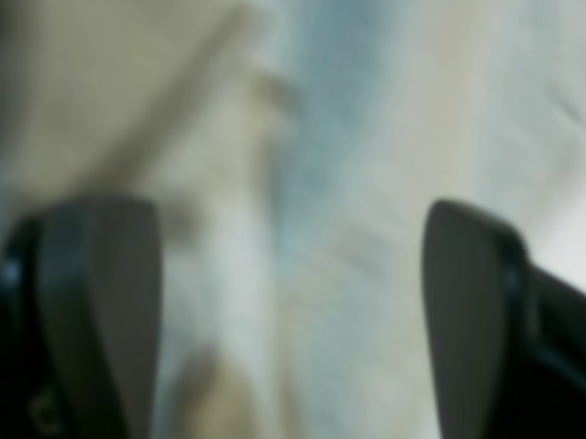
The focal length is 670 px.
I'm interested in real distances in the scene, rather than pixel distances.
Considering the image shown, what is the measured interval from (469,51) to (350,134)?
4.0 cm

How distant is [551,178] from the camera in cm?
18.5

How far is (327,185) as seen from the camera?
0.567 ft

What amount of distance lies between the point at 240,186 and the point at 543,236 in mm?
84

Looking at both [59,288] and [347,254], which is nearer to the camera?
[59,288]

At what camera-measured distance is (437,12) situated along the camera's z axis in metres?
0.180

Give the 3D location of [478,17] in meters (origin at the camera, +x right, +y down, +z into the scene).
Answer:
(0.049, -0.052, 0.183)

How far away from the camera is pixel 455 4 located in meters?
0.182

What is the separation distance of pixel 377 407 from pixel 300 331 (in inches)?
1.12

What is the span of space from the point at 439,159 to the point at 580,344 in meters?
0.107

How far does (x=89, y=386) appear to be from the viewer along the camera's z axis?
83 millimetres

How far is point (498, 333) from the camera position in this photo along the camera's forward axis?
3.16 inches

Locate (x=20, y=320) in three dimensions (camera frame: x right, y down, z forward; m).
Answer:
(-0.033, 0.012, 0.080)

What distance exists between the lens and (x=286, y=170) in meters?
0.173

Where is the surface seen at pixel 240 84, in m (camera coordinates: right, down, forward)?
(-0.013, -0.032, 0.168)

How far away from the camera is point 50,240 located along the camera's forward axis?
0.082 meters

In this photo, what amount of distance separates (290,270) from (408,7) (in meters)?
0.074

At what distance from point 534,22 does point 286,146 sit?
0.249 ft

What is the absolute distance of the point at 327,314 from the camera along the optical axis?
170 mm
